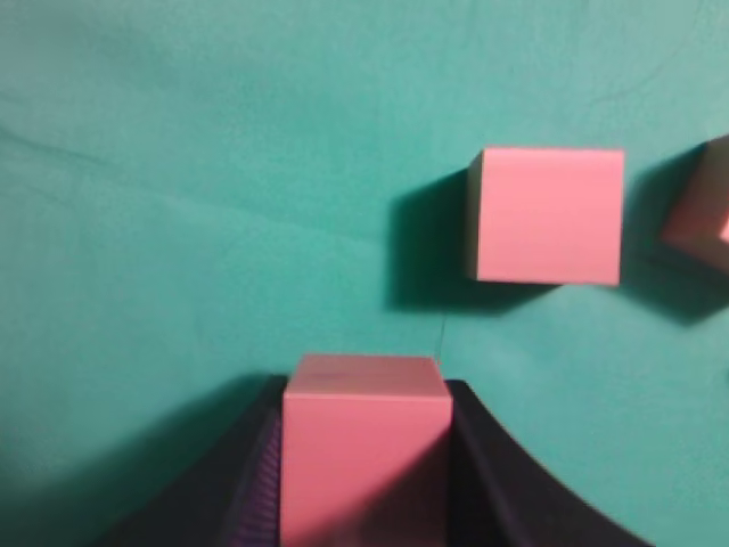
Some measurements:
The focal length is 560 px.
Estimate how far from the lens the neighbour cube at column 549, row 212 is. The neighbour cube at column 549, row 212 sits 12.8 centimeters from the camera.
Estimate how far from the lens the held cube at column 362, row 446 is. The held cube at column 362, row 446 sits 9.8 centimeters from the camera.
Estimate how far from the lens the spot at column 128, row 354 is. The spot at column 128, row 354 sits 16.6 centimeters from the camera.
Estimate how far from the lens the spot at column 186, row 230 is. The spot at column 186, row 230 sits 16.5 centimeters from the camera.
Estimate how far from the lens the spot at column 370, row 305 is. The spot at column 370, row 305 sits 16.0 centimeters from the camera.
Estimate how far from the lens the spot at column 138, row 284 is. The spot at column 138, row 284 sits 16.6 centimeters from the camera.
